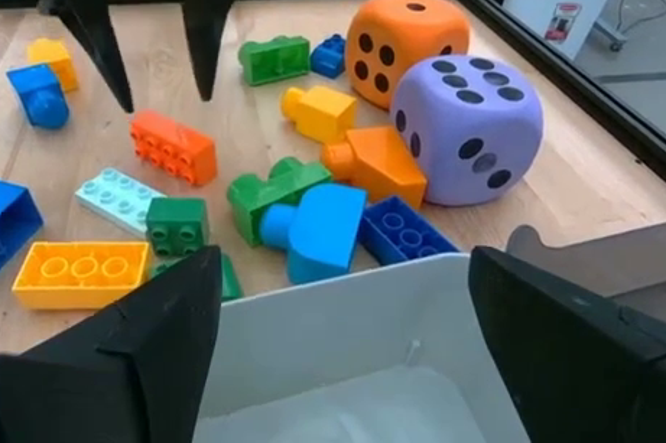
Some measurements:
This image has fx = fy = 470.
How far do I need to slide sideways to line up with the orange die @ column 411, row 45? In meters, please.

right: 0.072

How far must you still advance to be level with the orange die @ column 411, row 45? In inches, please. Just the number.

11.2

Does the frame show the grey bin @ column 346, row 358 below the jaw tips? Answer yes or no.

Yes

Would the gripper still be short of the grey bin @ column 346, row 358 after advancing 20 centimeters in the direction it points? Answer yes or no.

No

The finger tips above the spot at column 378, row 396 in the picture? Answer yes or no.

Yes

